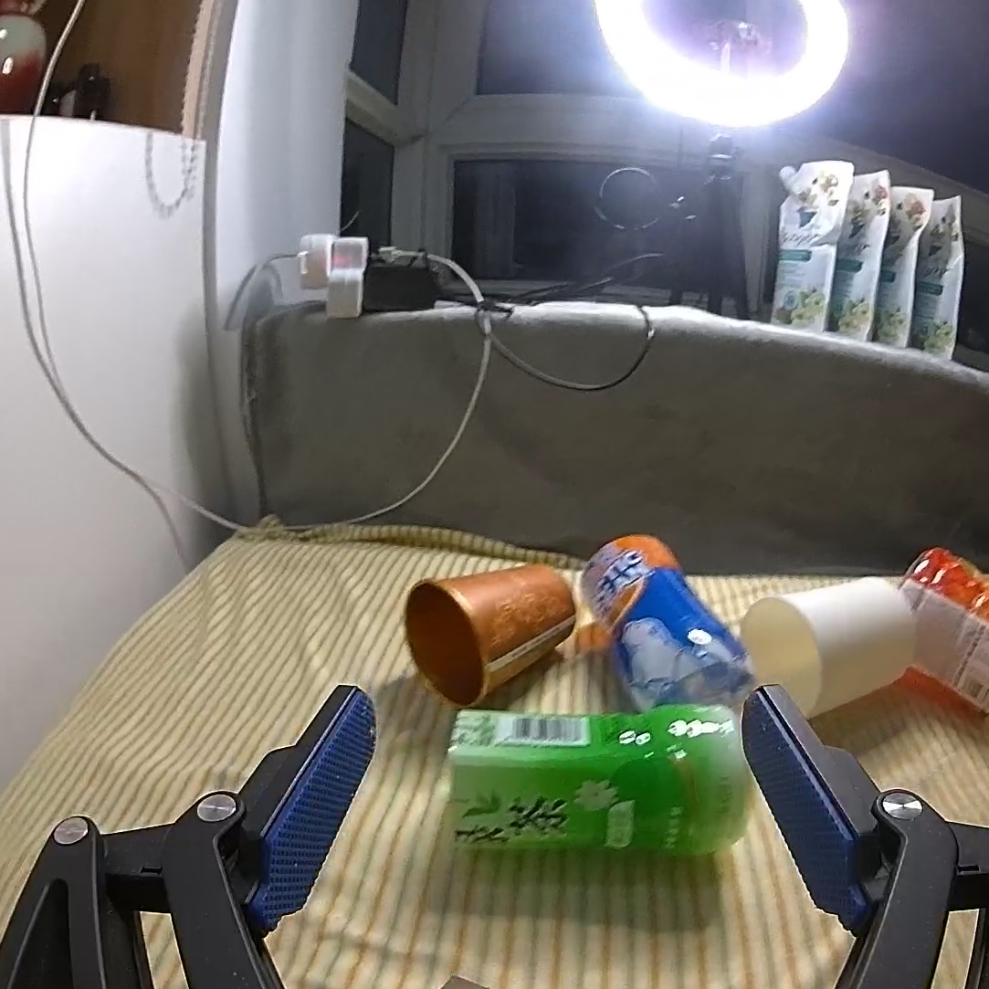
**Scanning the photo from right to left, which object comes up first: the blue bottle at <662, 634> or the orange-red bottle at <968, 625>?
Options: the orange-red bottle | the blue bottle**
the orange-red bottle

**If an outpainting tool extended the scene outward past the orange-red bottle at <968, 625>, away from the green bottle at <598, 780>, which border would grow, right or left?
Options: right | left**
right

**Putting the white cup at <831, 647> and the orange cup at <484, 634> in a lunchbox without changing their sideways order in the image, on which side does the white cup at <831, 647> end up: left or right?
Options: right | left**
right

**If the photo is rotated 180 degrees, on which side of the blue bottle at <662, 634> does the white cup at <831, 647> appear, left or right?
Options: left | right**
left

